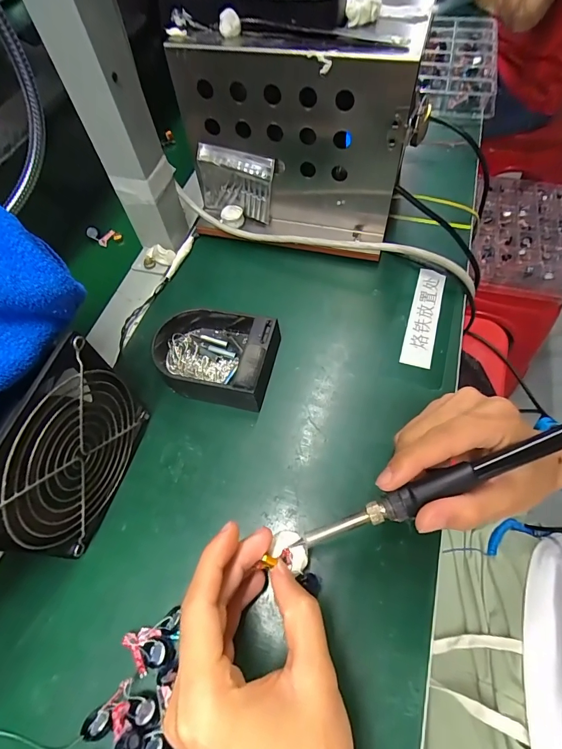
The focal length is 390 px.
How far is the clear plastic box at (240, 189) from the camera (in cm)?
39.4
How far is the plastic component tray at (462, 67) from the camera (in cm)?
57.7
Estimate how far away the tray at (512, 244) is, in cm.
81.5
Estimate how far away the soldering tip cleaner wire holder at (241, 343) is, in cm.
33.5
